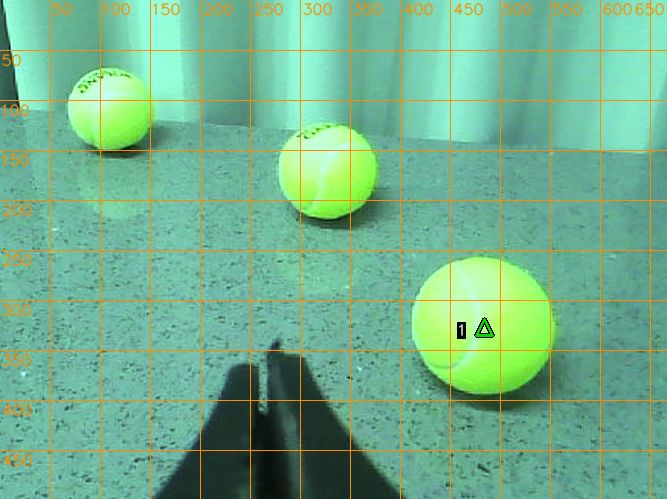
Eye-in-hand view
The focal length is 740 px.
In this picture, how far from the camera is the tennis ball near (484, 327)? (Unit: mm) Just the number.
342
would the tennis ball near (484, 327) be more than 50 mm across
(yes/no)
yes
